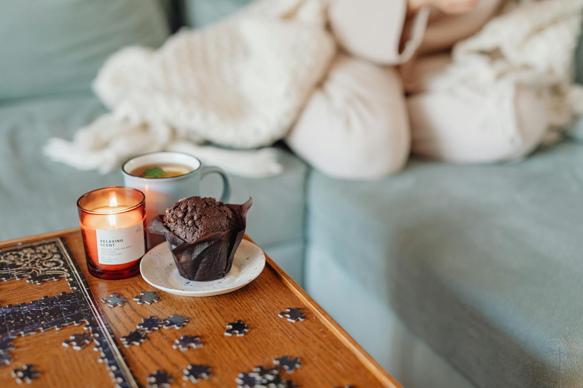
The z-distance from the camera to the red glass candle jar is 82.0 cm.
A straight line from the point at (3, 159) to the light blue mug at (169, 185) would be 54.0 cm long.
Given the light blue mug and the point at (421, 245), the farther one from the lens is the point at (421, 245).
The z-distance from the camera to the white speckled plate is 81.2 cm.
